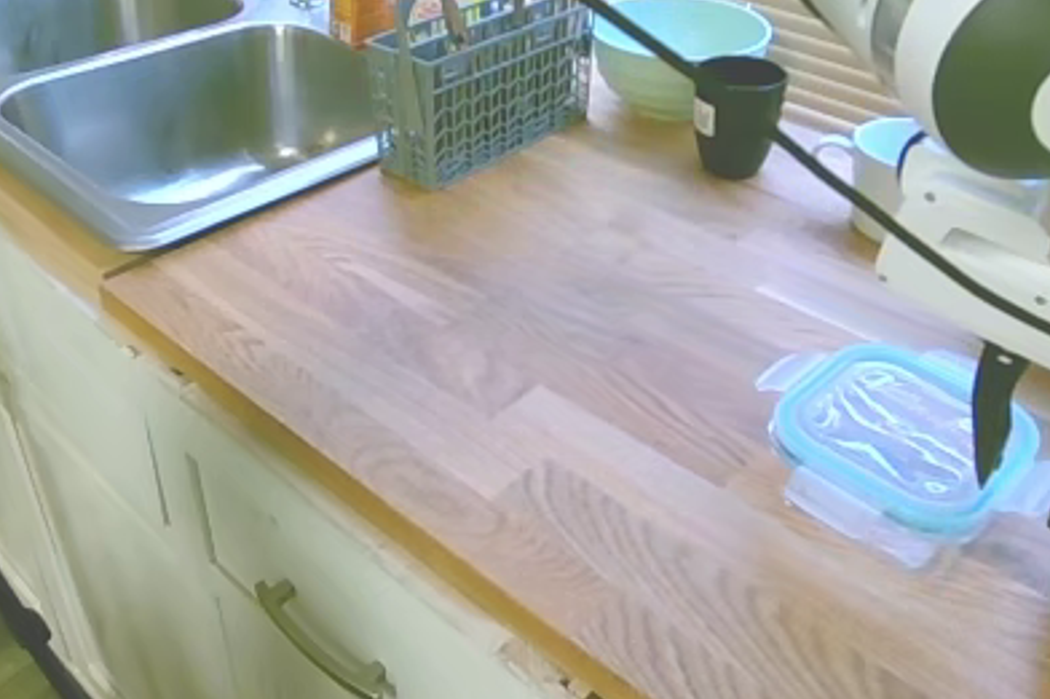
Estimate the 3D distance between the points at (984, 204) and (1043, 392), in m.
0.10
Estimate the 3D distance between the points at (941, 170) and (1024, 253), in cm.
5.1
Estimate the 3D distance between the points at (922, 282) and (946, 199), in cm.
4.8
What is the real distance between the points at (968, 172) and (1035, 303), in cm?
6.6
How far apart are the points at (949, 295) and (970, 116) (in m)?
0.18
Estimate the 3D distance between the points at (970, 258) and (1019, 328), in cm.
3.8
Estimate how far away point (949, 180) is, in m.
0.48
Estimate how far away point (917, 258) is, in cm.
50.6
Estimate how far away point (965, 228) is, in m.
0.48
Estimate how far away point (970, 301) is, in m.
0.49
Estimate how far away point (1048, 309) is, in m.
0.47
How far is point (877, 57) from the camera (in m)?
0.39
